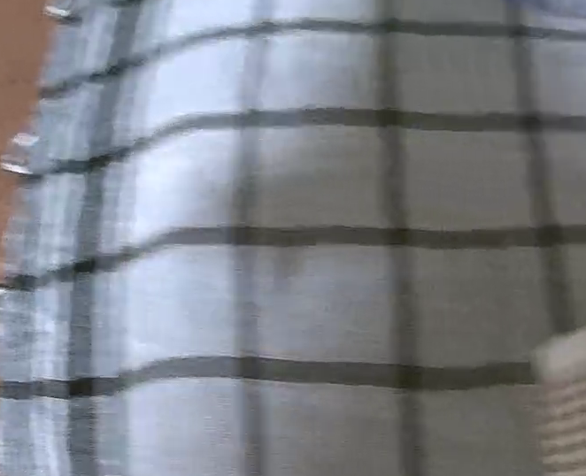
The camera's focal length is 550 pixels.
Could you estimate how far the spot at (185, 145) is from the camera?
Approx. 24.4cm
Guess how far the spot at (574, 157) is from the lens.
Approx. 20.5cm
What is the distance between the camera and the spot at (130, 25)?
Approx. 28.2cm
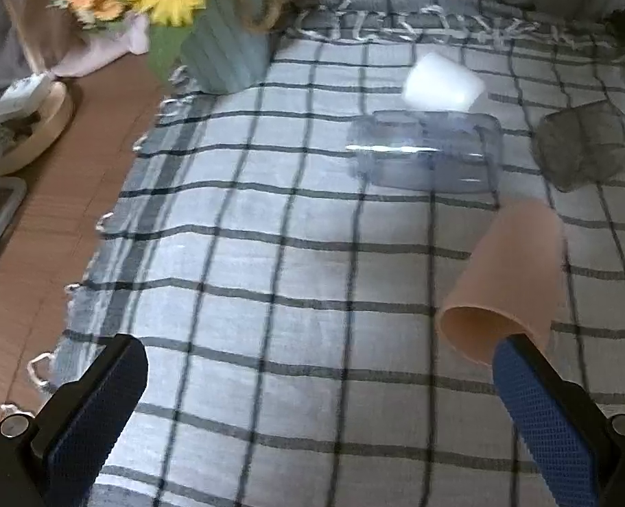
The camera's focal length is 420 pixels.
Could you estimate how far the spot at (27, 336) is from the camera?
Approx. 34.1cm
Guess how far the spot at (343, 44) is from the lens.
Approx. 50.5cm
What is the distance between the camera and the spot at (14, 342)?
Approx. 33.9cm
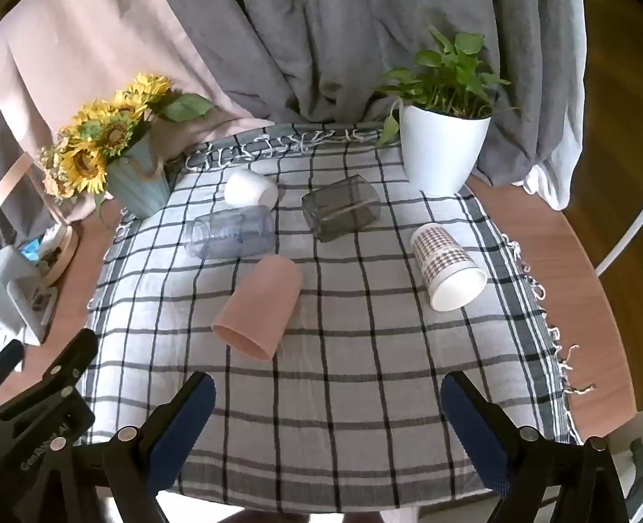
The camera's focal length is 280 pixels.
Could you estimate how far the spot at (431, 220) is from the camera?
Approx. 40.9cm
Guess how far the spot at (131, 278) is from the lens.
Approx. 41.4cm
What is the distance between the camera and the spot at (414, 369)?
Approx. 28.3cm
